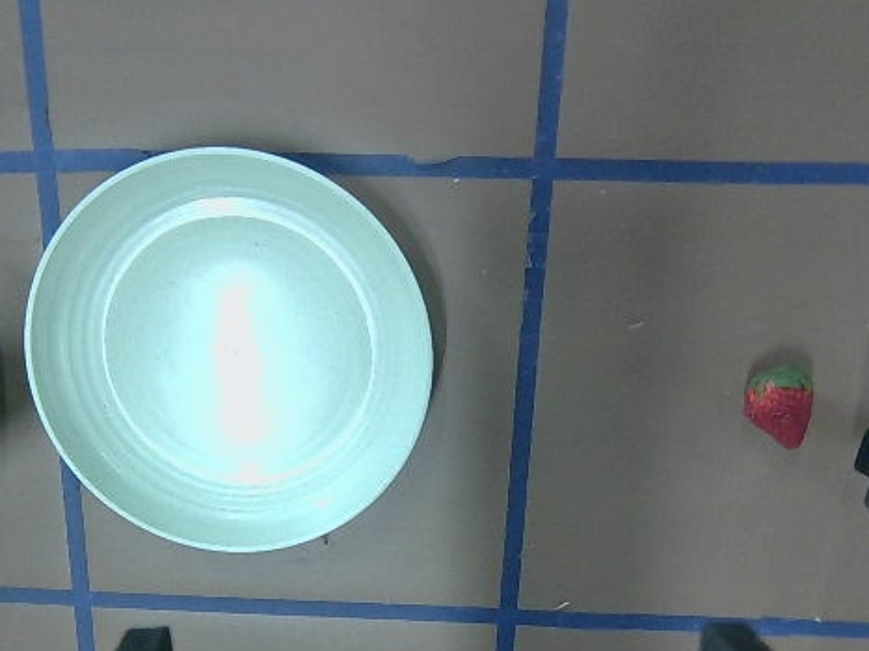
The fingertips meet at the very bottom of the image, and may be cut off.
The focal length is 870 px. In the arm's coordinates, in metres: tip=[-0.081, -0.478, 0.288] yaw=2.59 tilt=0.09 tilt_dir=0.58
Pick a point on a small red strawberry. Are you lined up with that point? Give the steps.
Small red strawberry: at (776, 391)
Where the gripper would land: (429, 354)
Offset right in the image ≈ 0.165 m
Offset up in the image ≈ -0.020 m
Image right, in the arm's axes = (cos(yaw), sin(yaw)) = (cos(2.59), sin(2.59)) = (-0.852, 0.524)
Image up, in the arm's axes = (-sin(yaw), cos(yaw)) = (-0.524, -0.852)
Move = offset right · image right + offset up · image up = 0.165 · (-0.852, 0.524) + (-0.020) · (-0.524, -0.852) = (-0.130, 0.104) m
Target = tip + move = (-0.081, -0.478) + (-0.130, 0.104) = (-0.211, -0.374) m
Length of the move = √((-0.130)² + 0.104²) = 0.166 m
Lined up (within 0.02 m)? 0.166 ≥ 0.02, so no
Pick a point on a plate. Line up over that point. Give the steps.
Plate: at (231, 335)
Where the gripper would land: (429, 354)
Offset right in the image ≈ -0.098 m
Offset up in the image ≈ 0.008 m
Image right, in the arm's axes = (cos(yaw), sin(yaw)) = (cos(2.59), sin(2.59)) = (-0.852, 0.524)
Image up, in the arm's axes = (-sin(yaw), cos(yaw)) = (-0.524, -0.852)
Move = offset right · image right + offset up · image up = -0.098 · (-0.852, 0.524) + 0.008 · (-0.524, -0.852) = (0.079, -0.058) m
Target = tip + move = (-0.081, -0.478) + (0.079, -0.058) = (-0.002, -0.536) m
Length of the move = √(0.079² + (-0.058)²) = 0.098 m
Lined up already (within 0.02 m)? 0.098 ≥ 0.02, so no
